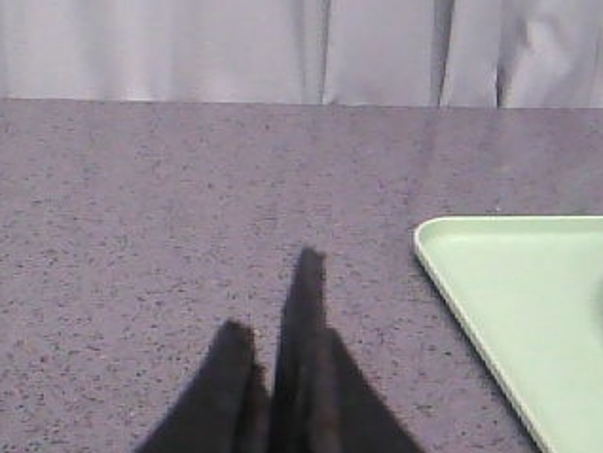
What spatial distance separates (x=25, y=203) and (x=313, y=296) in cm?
49.7

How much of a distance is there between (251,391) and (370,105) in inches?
28.23

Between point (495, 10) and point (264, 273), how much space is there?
0.382 m

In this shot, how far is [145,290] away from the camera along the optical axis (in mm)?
504

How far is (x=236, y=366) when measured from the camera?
0.341 feet

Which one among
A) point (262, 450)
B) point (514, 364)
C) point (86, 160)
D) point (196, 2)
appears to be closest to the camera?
point (262, 450)

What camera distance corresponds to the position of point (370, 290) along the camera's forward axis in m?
0.526

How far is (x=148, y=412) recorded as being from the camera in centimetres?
41.5

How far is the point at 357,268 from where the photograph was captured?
1.792ft

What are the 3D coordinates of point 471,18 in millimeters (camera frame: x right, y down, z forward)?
(145, -178, 788)

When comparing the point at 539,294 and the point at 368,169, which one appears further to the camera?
the point at 368,169

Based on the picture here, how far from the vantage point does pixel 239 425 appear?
0.092 meters

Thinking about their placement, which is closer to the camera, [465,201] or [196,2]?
[465,201]

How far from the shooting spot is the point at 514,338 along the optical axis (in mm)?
490

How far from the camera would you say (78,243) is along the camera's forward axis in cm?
54.2

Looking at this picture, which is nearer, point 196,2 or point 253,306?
point 253,306

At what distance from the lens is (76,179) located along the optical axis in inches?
24.37

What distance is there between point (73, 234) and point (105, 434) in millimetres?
181

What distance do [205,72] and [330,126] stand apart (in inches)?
4.50

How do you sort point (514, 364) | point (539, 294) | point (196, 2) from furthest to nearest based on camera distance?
point (196, 2)
point (539, 294)
point (514, 364)

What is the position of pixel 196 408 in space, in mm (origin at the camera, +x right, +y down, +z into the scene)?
(-10, 18, 93)

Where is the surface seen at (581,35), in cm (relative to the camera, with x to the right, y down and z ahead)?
(24.6, -16.9, 81.9)

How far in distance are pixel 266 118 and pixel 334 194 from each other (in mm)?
143
